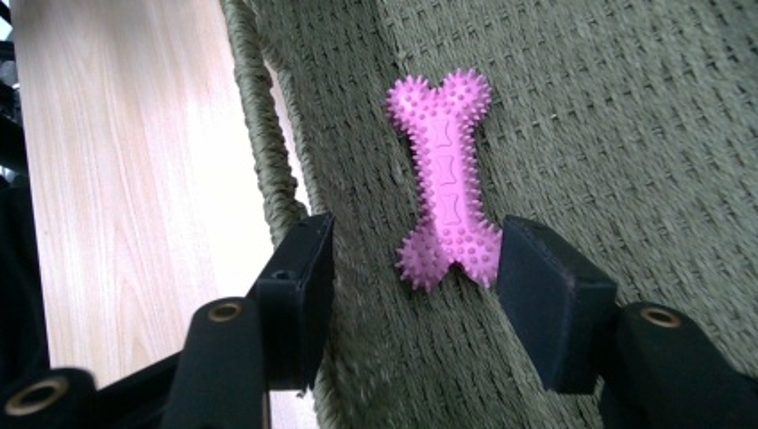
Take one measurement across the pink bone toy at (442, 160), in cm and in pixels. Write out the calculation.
Actual span ≈ 9.6 cm
Edge pixels: (438, 86), (450, 266)
Span in the image = √((450 − 438)² + (266 − 86)²) = 180 px
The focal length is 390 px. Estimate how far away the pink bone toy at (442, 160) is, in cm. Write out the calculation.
Depth = focal length × actual span / span in the image = 390 × 9.6 / 180 = 20.8 cm
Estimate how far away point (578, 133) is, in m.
0.217
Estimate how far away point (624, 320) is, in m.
0.066
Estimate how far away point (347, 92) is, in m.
0.252
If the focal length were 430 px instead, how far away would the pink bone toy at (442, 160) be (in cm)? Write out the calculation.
Depth = focal length × actual span / span in the image = 430 × 9.6 / 180 = 22.9 cm
